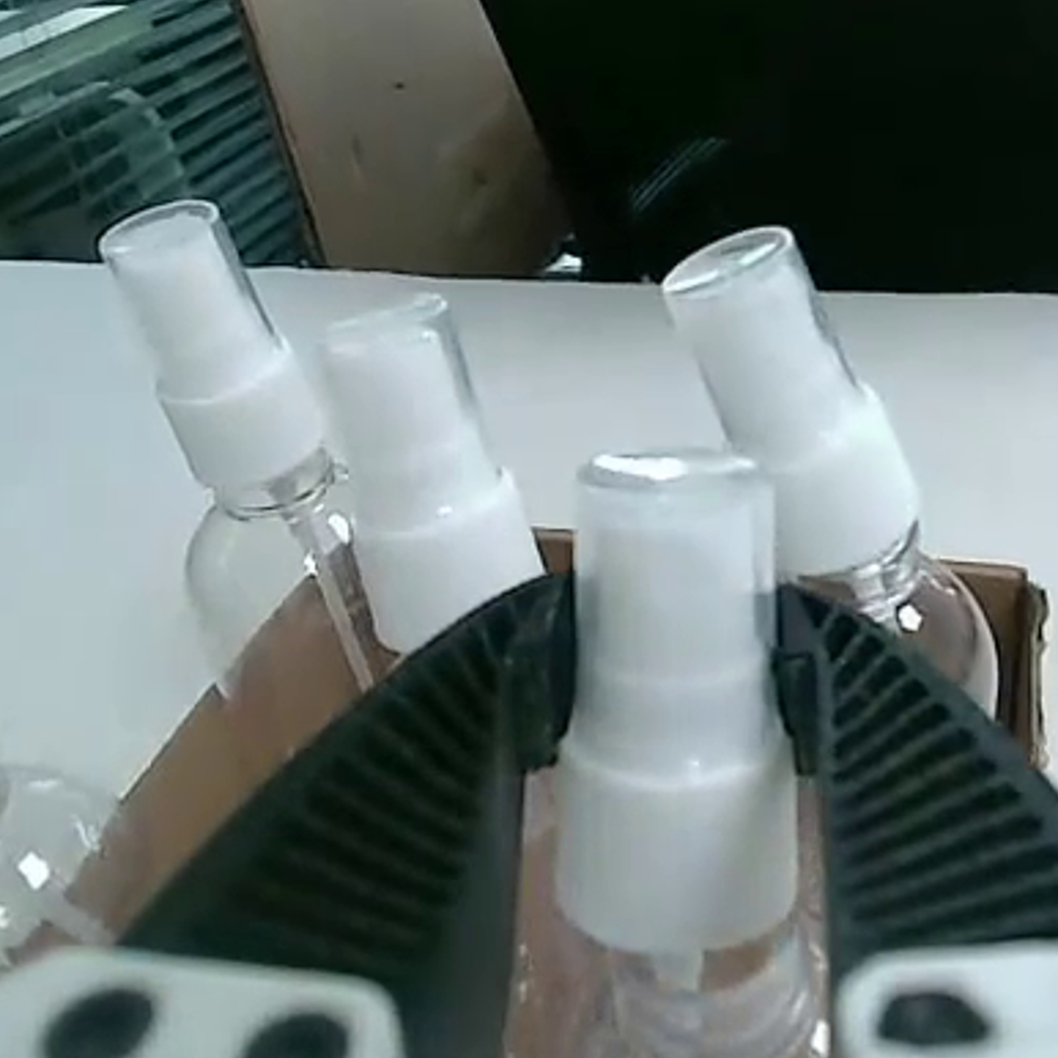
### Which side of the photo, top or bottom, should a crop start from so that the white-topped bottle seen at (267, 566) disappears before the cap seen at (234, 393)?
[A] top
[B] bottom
[B] bottom

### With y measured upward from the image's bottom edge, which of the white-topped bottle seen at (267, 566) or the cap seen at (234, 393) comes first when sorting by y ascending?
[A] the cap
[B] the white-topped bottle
[B] the white-topped bottle

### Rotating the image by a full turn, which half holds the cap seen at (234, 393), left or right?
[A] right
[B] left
[B] left

